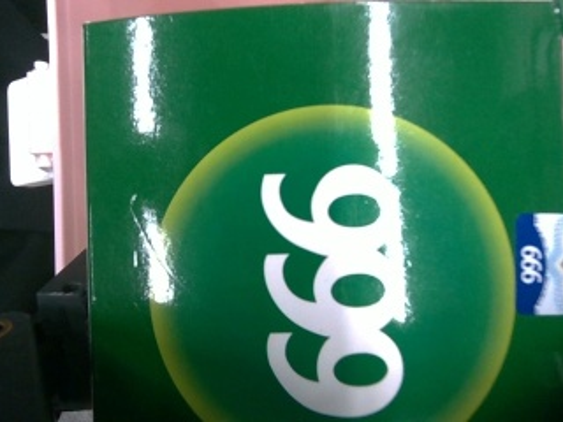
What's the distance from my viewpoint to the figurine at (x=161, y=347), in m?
Figurine not visible.

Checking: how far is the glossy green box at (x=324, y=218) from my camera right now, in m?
About 0.062 m.

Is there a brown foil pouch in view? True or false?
False.

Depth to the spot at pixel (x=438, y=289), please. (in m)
About 0.063 m.

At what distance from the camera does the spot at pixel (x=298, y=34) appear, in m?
About 0.061 m.

